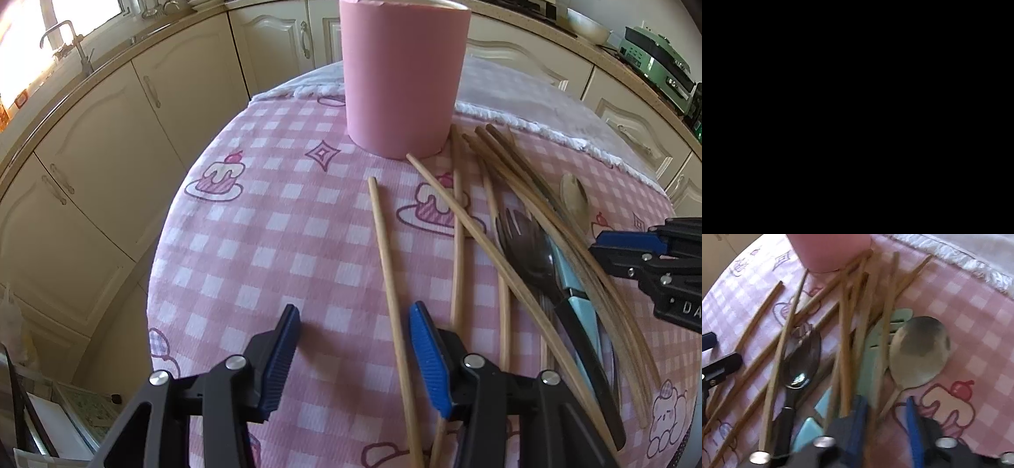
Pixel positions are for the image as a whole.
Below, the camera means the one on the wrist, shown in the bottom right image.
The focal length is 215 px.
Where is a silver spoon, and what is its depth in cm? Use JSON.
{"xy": [918, 351], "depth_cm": 13.6}
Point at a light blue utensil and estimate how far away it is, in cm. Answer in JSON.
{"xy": [869, 365], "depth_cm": 14.0}
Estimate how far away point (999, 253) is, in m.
0.176
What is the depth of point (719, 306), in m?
0.200
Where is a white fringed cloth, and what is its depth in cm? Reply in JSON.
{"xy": [988, 250], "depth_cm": 17.9}
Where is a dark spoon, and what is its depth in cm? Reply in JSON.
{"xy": [799, 361], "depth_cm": 14.5}
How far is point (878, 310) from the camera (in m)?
0.163
